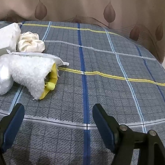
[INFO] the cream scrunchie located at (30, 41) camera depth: 8.4 inches
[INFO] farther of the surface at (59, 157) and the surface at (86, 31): the surface at (86, 31)
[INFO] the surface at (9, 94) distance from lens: 5.6 inches
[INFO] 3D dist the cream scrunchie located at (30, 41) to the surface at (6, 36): 2.2 inches
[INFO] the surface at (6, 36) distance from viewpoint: 6.8 inches
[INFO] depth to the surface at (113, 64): 10.5 inches
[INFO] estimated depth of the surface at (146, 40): 18.4 inches
